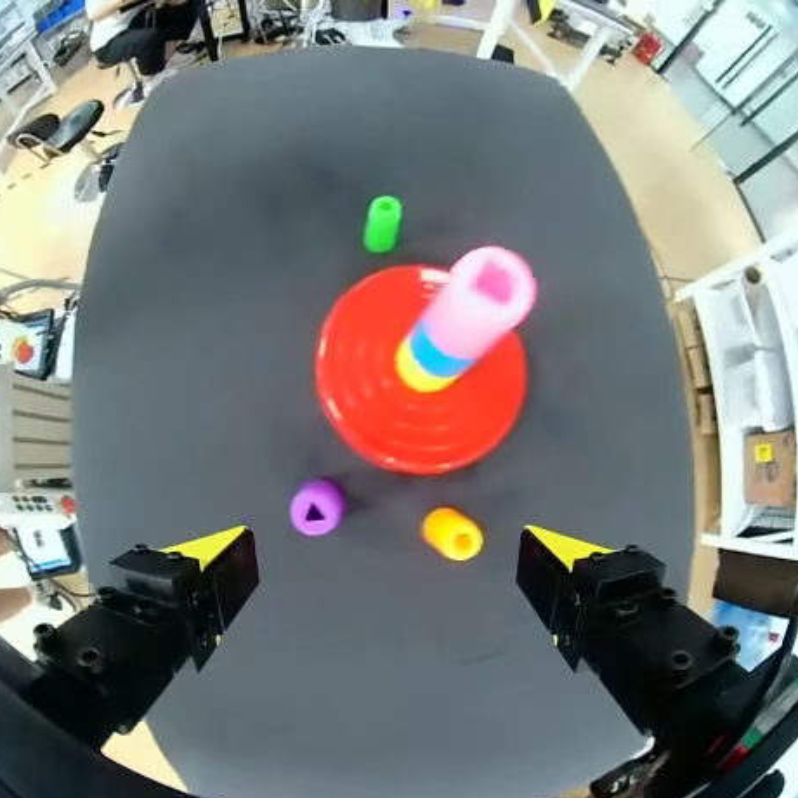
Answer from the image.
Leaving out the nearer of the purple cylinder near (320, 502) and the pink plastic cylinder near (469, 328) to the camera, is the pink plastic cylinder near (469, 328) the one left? no
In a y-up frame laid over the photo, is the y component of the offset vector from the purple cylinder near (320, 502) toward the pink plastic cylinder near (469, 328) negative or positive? positive
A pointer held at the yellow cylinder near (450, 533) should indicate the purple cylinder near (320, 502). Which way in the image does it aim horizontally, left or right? left
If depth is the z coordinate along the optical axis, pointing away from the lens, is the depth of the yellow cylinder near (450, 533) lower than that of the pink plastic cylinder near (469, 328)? no
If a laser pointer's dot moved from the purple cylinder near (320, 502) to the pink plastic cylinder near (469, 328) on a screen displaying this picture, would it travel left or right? right
